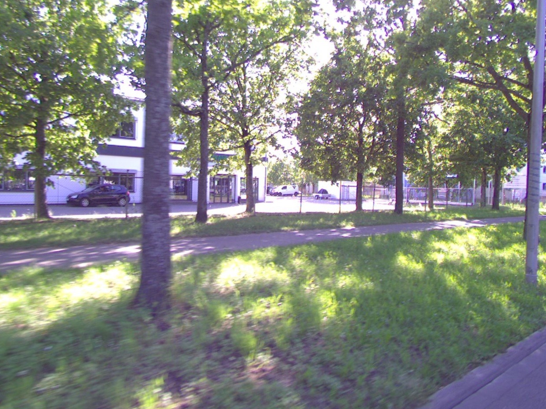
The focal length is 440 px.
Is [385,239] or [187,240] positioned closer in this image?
[187,240]

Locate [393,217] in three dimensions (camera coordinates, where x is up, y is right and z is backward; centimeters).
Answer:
(-51, 522, -1942)

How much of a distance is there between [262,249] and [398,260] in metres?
2.59

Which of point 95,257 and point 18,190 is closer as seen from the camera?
point 95,257

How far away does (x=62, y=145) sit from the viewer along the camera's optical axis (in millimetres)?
14180

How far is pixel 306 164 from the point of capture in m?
27.2

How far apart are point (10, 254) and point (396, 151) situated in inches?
795

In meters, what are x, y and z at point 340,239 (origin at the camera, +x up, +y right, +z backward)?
(-0.78, 1.57, -10.37)

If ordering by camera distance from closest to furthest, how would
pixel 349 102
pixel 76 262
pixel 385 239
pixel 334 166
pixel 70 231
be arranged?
pixel 76 262 < pixel 70 231 < pixel 385 239 < pixel 349 102 < pixel 334 166

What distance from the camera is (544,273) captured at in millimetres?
7579

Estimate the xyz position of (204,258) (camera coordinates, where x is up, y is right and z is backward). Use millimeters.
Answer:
(-885, -1177, -7398)

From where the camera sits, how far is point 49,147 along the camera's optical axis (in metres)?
14.0

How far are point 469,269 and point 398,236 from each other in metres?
4.01

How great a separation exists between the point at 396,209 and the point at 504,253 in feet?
42.3

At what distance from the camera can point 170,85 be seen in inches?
181

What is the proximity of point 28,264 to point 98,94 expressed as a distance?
994 centimetres

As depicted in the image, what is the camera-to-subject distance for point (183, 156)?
1945 centimetres

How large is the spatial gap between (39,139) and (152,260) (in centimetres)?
1001

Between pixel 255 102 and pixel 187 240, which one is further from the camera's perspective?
pixel 255 102

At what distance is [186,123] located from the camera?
57.5 feet

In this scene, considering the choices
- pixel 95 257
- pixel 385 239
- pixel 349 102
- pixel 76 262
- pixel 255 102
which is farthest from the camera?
pixel 349 102

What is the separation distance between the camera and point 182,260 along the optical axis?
286 inches

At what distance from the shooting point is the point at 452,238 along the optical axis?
11.8 meters
